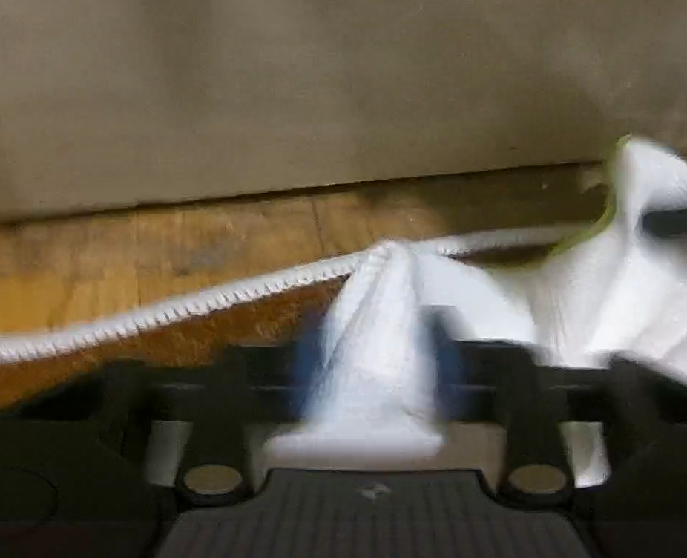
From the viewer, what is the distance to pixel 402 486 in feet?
0.220

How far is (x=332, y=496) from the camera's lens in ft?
0.212

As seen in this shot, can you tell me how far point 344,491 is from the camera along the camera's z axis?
0.216ft

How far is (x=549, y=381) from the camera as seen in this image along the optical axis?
9.3 centimetres

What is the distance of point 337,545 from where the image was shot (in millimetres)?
55

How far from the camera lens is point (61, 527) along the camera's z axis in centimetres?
5.4

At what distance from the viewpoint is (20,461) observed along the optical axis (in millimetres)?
62
